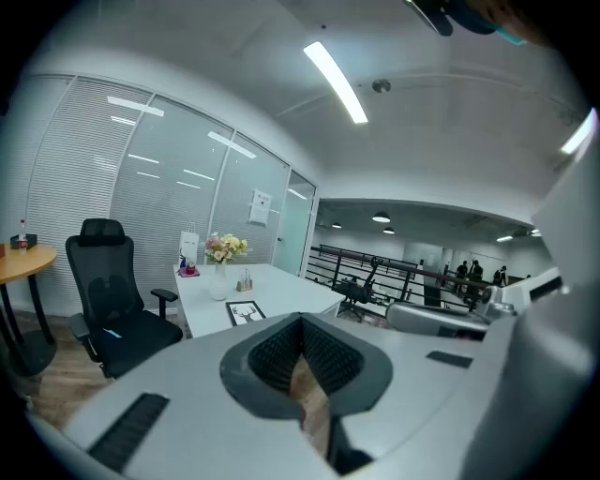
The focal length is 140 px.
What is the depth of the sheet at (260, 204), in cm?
205.6
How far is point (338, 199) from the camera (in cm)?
292.7
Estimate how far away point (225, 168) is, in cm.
151.6
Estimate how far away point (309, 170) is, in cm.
277.2
